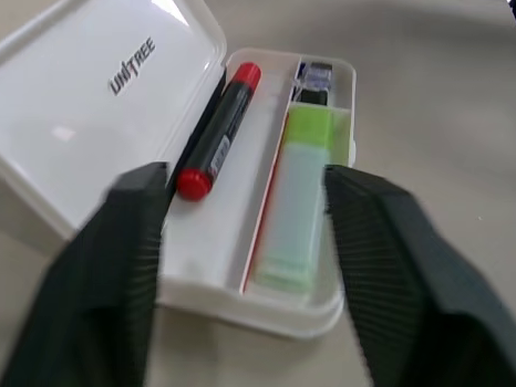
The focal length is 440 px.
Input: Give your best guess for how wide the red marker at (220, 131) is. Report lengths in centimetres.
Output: 1.7
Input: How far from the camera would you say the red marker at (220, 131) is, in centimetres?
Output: 22.9
